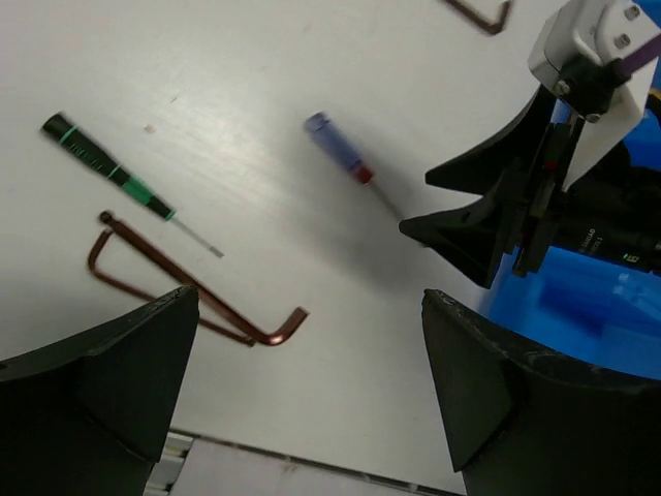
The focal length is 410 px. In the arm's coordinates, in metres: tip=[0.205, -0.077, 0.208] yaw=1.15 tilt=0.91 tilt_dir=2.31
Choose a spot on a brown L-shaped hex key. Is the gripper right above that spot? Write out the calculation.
Brown L-shaped hex key: pixel (118, 227)
Spot straight below the gripper: (205, 255)
Error right in the image ~ -0.063 m
Error up in the image ~ 0.022 m
Image right, in the arm's axes = (cos(yaw), sin(yaw)) = (cos(1.15), sin(1.15)) = (0.408, 0.913)
Image up, in the arm's axes = (-sin(yaw), cos(yaw)) = (-0.913, 0.408)
Move = error right * image right + error up * image up = -0.063 * (0.408, 0.913) + 0.022 * (-0.913, 0.408) = (-0.046, -0.049) m
Goal = tip + move = (0.205, -0.077) + (-0.046, -0.049) = (0.159, -0.126) m
Distance to move = sqrt((-0.046)**2 + (-0.049)**2) = 0.067 m
Lined up (within 0.02 m)? 0.067 >= 0.02, so no
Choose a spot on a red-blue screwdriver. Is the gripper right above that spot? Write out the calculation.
Red-blue screwdriver: pixel (320, 128)
Spot straight below the gripper: (205, 255)
Error right in the image ~ 0.097 m
Error up in the image ~ 0.107 m
Image right, in the arm's axes = (cos(yaw), sin(yaw)) = (cos(1.15), sin(1.15)) = (0.408, 0.913)
Image up, in the arm's axes = (-sin(yaw), cos(yaw)) = (-0.913, 0.408)
Move = error right * image right + error up * image up = 0.097 * (0.408, 0.913) + 0.107 * (-0.913, 0.408) = (-0.058, 0.132) m
Goal = tip + move = (0.205, -0.077) + (-0.058, 0.132) = (0.147, 0.055) m
Distance to move = sqrt((-0.058)**2 + 0.132**2) = 0.144 m
Lined up (within 0.02 m)? 0.144 >= 0.02, so no
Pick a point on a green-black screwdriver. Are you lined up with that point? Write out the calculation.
Green-black screwdriver: pixel (58, 128)
Spot straight below the gripper: (205, 255)
Error right in the image ~ -0.096 m
Error up in the image ~ 0.088 m
Image right, in the arm's axes = (cos(yaw), sin(yaw)) = (cos(1.15), sin(1.15)) = (0.408, 0.913)
Image up, in the arm's axes = (-sin(yaw), cos(yaw)) = (-0.913, 0.408)
Move = error right * image right + error up * image up = -0.096 * (0.408, 0.913) + 0.088 * (-0.913, 0.408) = (-0.120, -0.052) m
Goal = tip + move = (0.205, -0.077) + (-0.120, -0.052) = (0.085, -0.129) m
Distance to move = sqrt((-0.120)**2 + (-0.052)**2) = 0.131 m
Lined up (within 0.02 m)? 0.131 >= 0.02, so no
